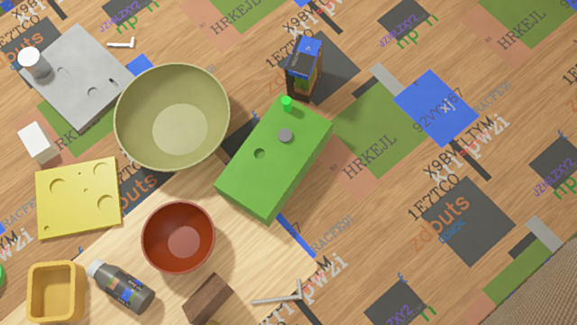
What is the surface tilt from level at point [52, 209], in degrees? 0°.
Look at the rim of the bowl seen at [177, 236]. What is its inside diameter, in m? 0.107 m.
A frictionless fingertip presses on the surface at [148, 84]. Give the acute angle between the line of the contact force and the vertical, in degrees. 59°.
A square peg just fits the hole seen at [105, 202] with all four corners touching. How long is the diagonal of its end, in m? 0.028 m.
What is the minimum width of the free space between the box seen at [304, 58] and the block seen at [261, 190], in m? 0.018 m.
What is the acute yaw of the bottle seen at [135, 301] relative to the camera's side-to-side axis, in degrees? 32°.
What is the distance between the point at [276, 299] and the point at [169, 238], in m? 0.197 m.
